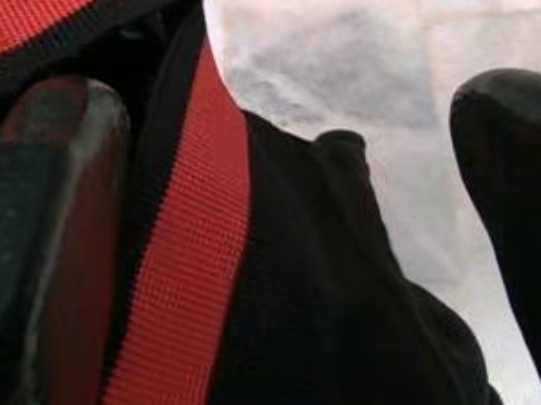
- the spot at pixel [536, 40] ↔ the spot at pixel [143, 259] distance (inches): 31.7
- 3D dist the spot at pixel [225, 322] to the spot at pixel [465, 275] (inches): 27.8
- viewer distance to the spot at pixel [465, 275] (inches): 30.5
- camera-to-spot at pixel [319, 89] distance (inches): 33.4
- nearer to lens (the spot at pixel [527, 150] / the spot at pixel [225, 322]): spot at pixel [527, 150]
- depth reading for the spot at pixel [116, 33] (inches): 4.5
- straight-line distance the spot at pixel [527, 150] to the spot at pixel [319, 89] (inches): 30.7
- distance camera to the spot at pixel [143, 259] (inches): 3.7
